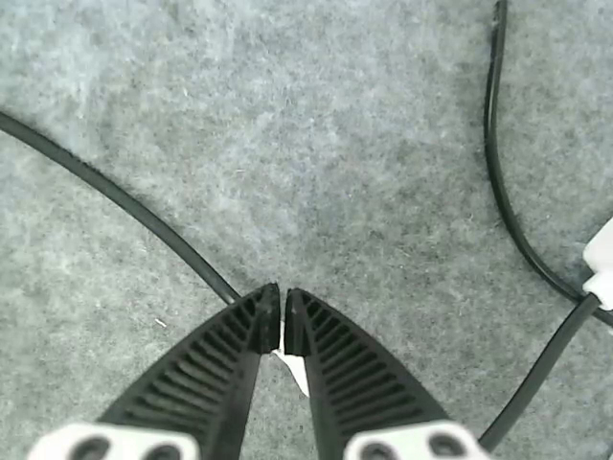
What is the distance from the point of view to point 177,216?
15.1 centimetres

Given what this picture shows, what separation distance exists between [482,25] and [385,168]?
59 millimetres

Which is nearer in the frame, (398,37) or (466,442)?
(466,442)

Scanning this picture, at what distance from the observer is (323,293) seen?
156mm

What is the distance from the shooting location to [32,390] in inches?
6.08

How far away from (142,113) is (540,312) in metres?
0.159

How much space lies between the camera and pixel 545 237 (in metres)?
0.157

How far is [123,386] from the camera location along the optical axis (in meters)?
0.156

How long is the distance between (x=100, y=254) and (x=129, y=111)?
50 mm

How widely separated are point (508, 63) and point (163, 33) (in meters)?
0.119

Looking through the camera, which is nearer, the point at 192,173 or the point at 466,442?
the point at 466,442

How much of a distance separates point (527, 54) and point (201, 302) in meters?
0.144

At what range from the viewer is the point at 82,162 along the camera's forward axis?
0.484 ft

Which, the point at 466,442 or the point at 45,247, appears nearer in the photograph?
the point at 466,442

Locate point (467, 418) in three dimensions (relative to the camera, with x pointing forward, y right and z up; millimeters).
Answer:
(162, 57, -70)

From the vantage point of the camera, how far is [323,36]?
0.486 ft

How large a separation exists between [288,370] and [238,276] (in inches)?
1.53

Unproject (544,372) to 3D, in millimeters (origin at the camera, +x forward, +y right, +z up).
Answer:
(153, 81, -50)

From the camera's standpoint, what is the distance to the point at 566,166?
0.155m

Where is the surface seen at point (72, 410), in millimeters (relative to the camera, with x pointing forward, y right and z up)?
(156, -88, -65)

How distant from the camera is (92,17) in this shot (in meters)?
0.145
